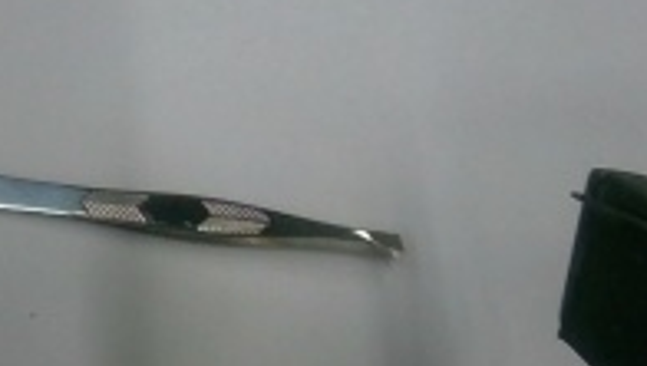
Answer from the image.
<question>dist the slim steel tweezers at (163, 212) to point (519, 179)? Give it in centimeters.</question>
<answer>Somewhere around 6.8 centimeters.</answer>
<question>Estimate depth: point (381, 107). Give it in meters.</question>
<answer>Somewhere near 0.146 meters.</answer>
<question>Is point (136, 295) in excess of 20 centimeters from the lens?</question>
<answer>Nope</answer>
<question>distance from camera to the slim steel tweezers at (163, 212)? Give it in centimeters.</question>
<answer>Looks like 13.0 centimeters.</answer>
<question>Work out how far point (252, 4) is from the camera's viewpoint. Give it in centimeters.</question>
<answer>Its depth is about 15.0 centimeters.</answer>
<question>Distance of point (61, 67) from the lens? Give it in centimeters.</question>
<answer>It's roughly 13.9 centimeters from the lens.</answer>
